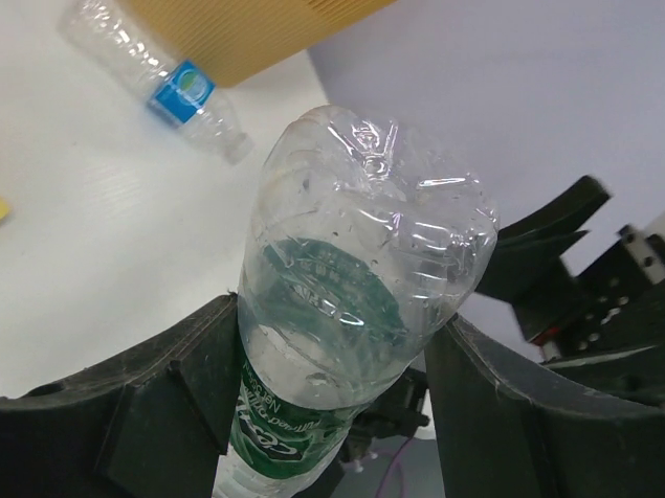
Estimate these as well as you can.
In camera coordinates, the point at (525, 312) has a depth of 11.7 in.
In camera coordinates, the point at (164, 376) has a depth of 3.3 in.
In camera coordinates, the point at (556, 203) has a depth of 11.1 in.
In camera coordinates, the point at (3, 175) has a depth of 15.8 in.
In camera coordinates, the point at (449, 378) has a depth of 3.9 in.
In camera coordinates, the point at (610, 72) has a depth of 22.5 in.
